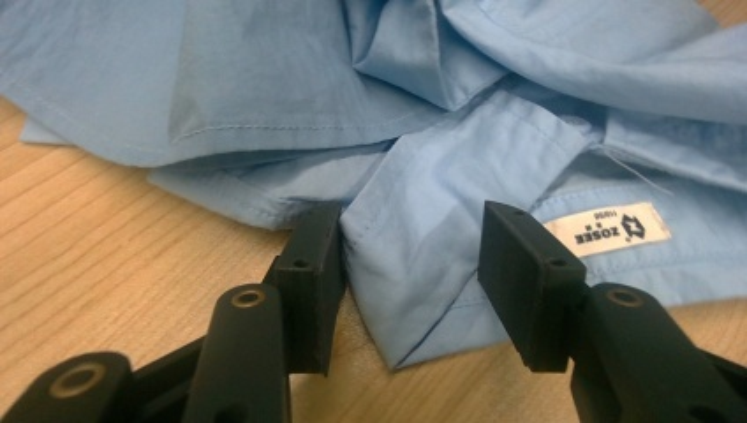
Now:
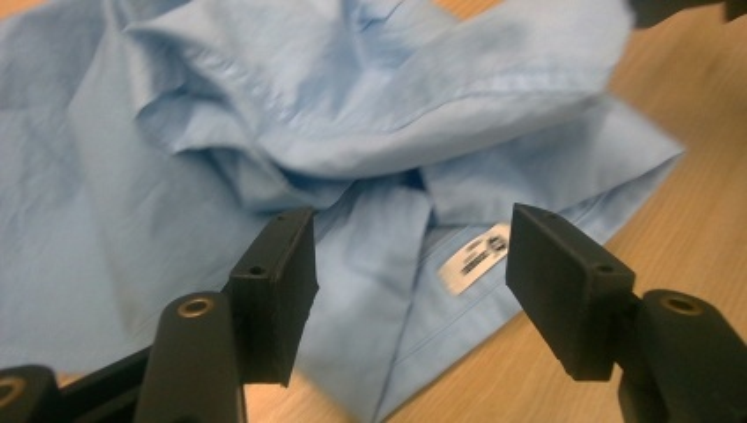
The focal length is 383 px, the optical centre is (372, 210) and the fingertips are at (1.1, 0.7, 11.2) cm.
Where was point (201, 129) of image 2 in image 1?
out of view
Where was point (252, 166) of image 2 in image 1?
[413, 13]
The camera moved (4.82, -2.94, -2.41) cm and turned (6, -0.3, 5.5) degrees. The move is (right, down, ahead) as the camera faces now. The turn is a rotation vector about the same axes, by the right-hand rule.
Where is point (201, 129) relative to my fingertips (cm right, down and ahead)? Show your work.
Match in image 1: out of view, so can't triangulate
Estimated depth ≈ 13.0 cm
Right of the camera = (x - centre x) * depth / focal length = (201 - 372) * 13.0 / 383 = -5.8 cm
Down from the camera = (y - centre y) * depth / focal length = (129 - 210) * 13.0 / 383 = -2.7 cm
From the fingertips = (right, down, depth) - fingertips = (-5.8, -2.7, 13.0) - (1.1, 0.7, 11.2) = (-6.9, -3.4, 1.8) cm
Would the fingertips close on that exact spot? no
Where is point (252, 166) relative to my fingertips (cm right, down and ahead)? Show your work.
Match in image 1: (413, 13)
Lens distortion: small
With the camera's turn undone = (413, 13) rotated by (-6, 0.3, -5.5) degrees = (397, 58)
Disparity in x = 397 - 252 = 145 px
Pixels from centre = 397 - 372 = 25 px
Depth = (focal length * move right - pixels from centre * move ahead) / disparity = (383 * 4.82 - 25 * (-2.41)) / 145 = (1846.06 - (-60.25)) / 145 = 1906.31 / 145 = 13.1 cm
Right of the camera = (x - centre x) * depth / focal length = (252 - 372) * 13.1 / 383 = -4.1 cm
Down from the camera = (y - centre y) * depth / focal length = (166 - 210) * 13.1 / 383 = -1.5 cm
From the fingertips = (right, down, depth) - fingertips = (-4.1, -1.5, 13.1) - (1.1, 0.7, 11.2) = (-5.2, -2.2, 1.9) cm
Would the fingertips close on that exact spot? no
